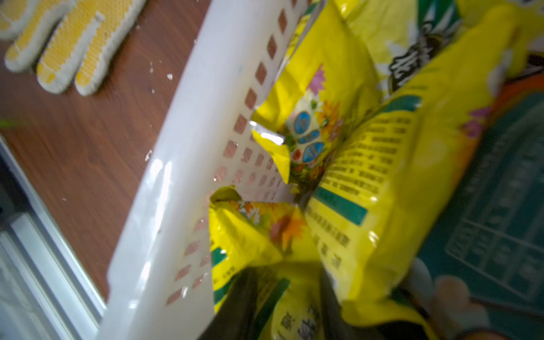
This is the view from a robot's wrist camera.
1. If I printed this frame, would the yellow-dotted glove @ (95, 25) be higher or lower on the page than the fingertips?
Higher.
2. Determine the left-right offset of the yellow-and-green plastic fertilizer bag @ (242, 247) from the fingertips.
Left 1.7 centimetres.
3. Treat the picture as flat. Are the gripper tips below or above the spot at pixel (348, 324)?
Above.
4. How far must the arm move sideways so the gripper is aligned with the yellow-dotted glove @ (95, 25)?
Left 17.2 centimetres.
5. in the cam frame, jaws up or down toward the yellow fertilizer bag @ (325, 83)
Up.
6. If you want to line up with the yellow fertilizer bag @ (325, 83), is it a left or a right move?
Right.
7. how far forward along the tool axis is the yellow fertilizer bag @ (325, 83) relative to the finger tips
3.2 centimetres.
